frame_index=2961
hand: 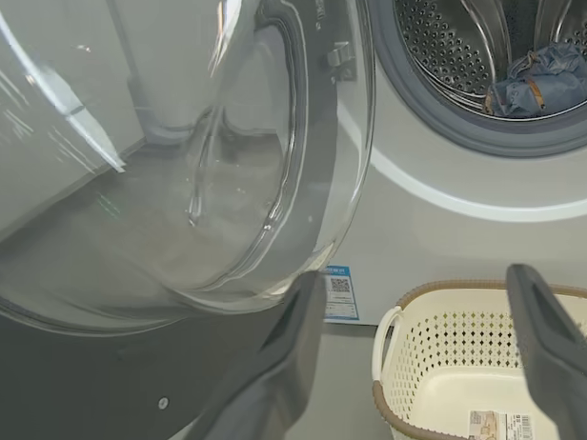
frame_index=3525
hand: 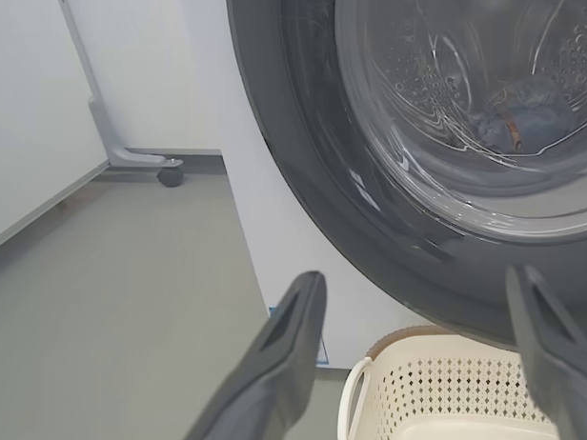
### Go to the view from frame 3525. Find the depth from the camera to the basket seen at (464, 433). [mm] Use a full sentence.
Relative to the camera, the basket seen at (464, 433) sits at a depth of 547 mm.

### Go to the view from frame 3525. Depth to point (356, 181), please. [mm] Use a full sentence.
The range from the camera to point (356, 181) is 471 mm.

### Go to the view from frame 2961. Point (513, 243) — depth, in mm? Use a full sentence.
Seen from the camera, point (513, 243) lies at a depth of 530 mm.

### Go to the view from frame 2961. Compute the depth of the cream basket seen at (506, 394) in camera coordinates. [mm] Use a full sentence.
The scene depth at the cream basket seen at (506, 394) is 553 mm.

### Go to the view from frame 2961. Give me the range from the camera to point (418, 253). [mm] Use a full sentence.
Point (418, 253) has a depth from the camera of 591 mm.

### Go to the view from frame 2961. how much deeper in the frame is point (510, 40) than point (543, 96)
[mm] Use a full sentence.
The difference in camera distance, point (510, 40) minus point (543, 96), is 199 mm.

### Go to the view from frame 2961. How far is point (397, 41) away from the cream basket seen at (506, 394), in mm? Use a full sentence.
Measured in 3D, the distance from point (397, 41) to the cream basket seen at (506, 394) is 454 mm.

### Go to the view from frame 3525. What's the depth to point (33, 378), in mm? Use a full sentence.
Relative to the camera, point (33, 378) sits at a depth of 775 mm.

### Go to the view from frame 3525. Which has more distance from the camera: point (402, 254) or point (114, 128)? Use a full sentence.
Between point (114, 128) and point (402, 254), the more distant from the lens is point (114, 128).

